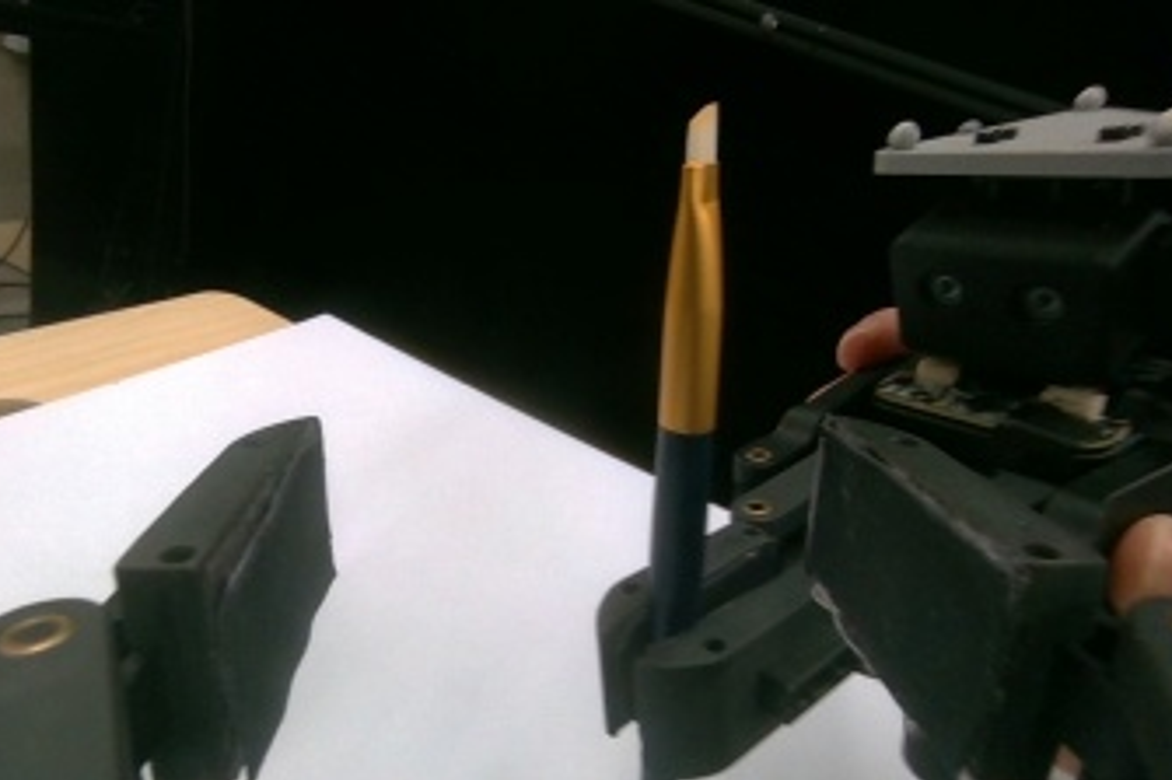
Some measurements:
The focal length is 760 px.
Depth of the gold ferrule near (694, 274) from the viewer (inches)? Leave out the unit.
3.8
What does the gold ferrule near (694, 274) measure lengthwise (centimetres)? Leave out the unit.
3.5
